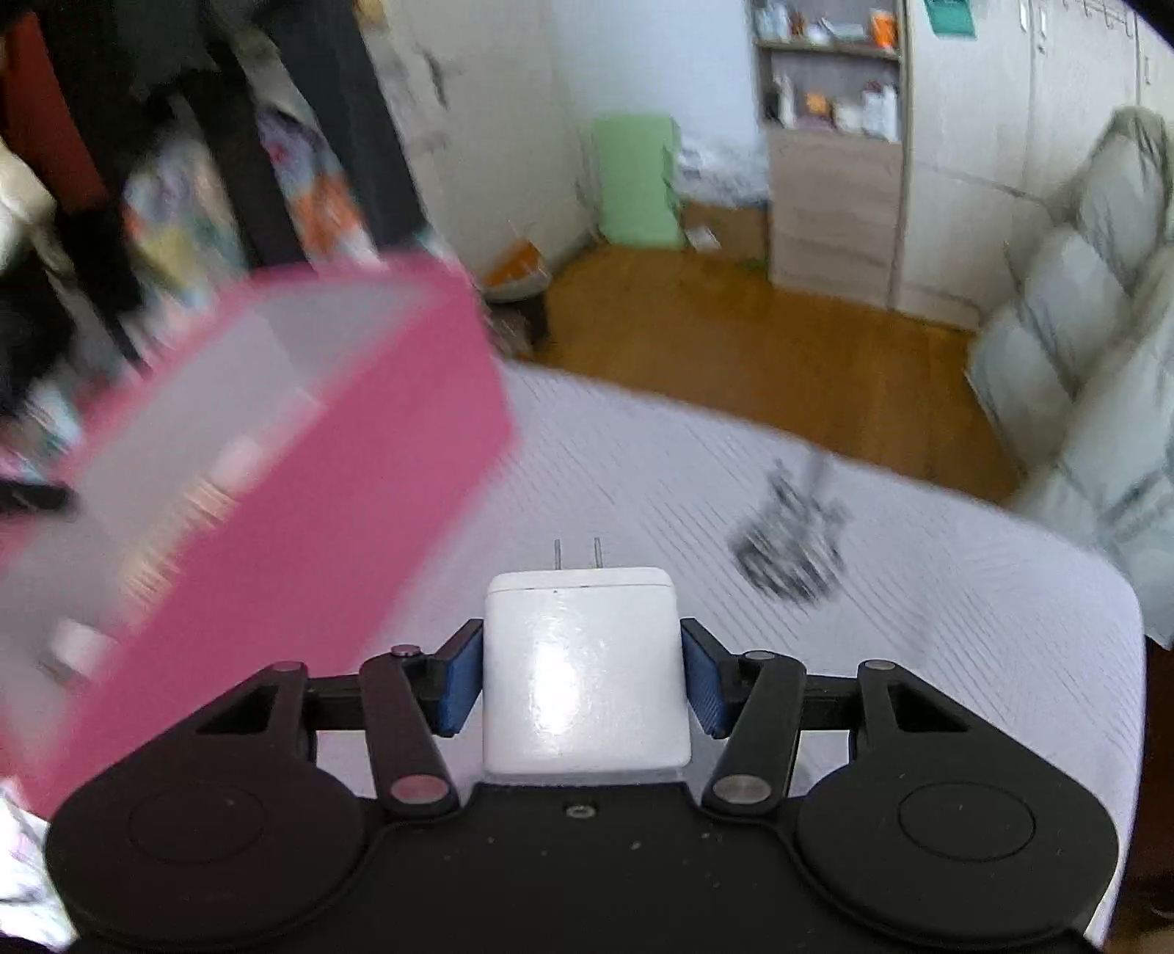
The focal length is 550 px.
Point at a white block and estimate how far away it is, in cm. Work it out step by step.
Pixel: (585, 664)
Opposite edges: (484, 676), (683, 666)
Span in the image = sqrt((683 - 484)^2 + (676 - 666)^2) = 199 px
True span ≈ 4.5 cm
Distance from the camera = focal length * true span / span in the image = 550 * 4.5 / 199 = 12.4 cm
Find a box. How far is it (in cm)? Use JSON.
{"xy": [723, 233], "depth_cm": 185.9}
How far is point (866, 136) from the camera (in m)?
1.223
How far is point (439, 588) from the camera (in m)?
0.247
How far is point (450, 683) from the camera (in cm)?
9.9
